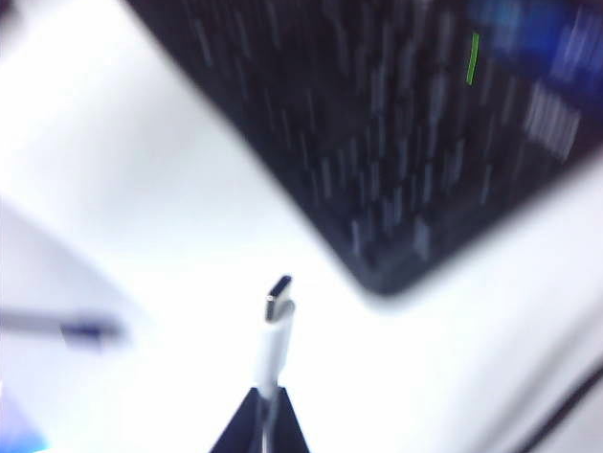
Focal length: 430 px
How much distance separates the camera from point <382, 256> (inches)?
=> 8.6 in
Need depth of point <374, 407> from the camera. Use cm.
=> 21.7 cm
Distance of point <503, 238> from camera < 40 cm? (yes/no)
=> yes
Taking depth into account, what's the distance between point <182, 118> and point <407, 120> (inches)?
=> 6.0 in
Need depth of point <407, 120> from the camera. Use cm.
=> 22.9 cm
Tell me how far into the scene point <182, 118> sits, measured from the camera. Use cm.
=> 29.5 cm
